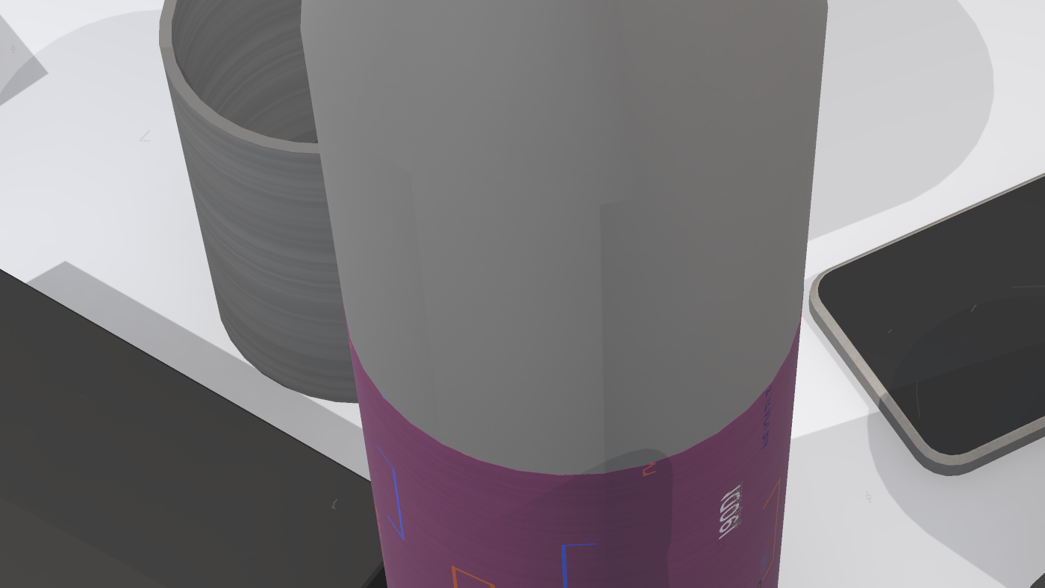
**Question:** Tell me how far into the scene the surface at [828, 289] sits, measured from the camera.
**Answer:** 66.1 centimetres.

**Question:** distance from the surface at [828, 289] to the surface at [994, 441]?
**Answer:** 6.2 centimetres.

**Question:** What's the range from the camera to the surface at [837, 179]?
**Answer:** 69.4 centimetres.

